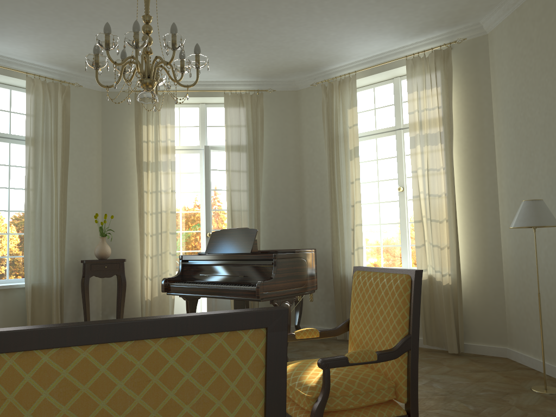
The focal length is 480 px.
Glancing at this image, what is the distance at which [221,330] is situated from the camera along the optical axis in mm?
1052

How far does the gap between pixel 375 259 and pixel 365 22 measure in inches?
118

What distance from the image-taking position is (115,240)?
22.0 ft

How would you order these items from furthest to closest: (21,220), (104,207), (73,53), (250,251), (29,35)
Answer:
(104,207)
(21,220)
(73,53)
(29,35)
(250,251)

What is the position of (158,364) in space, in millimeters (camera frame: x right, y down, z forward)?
(-250, 326, 1011)

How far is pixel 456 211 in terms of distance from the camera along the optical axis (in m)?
5.45

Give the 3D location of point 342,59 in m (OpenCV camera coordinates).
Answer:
(0.83, -1.92, 6.21)

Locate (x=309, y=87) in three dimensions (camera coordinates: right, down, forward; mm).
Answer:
(455, -1731, 6901)

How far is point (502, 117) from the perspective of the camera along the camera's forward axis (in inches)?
199

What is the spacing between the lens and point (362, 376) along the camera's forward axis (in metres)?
2.43

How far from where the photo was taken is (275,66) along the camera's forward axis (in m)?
6.37

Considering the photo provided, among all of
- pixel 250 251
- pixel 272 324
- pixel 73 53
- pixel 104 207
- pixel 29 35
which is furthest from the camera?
pixel 104 207

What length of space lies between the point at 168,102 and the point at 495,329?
501 centimetres

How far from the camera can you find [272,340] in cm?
110

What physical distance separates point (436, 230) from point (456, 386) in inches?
72.8

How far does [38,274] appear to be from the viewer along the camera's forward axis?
5.90 metres

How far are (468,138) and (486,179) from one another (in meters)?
0.51

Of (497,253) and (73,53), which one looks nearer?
(497,253)

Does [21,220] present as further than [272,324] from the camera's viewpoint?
Yes

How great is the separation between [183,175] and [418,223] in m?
3.49

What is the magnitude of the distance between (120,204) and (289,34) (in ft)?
10.8

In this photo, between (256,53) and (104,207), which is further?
(104,207)

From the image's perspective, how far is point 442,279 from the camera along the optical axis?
5285 mm
